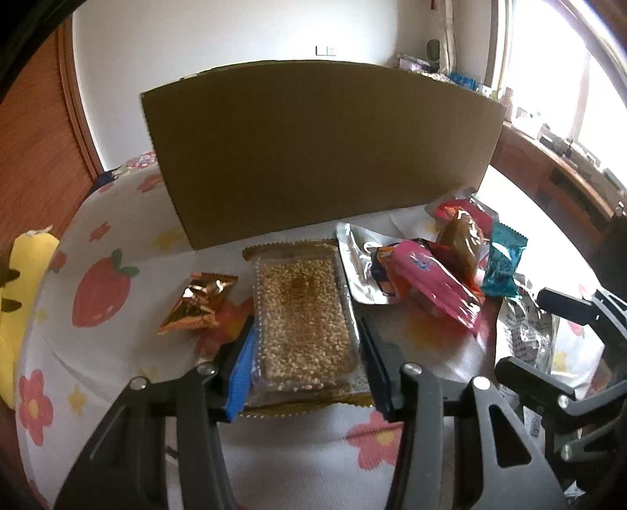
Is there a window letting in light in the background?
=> Yes, at the upper right.
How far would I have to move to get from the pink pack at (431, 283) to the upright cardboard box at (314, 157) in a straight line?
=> 10 cm.
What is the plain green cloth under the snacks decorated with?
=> It isn't plain green; it's white with flowers, stars and a strawberry.
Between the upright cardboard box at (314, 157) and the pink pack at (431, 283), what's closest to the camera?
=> The pink pack.
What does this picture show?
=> Black gripper fingers reach toward a clear-wrapped seed bar and other colourful wrapped snacks on a patterned white cloth, with a brown cardboard box standing behind them.
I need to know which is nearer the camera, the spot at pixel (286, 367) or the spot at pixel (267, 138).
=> The spot at pixel (286, 367).
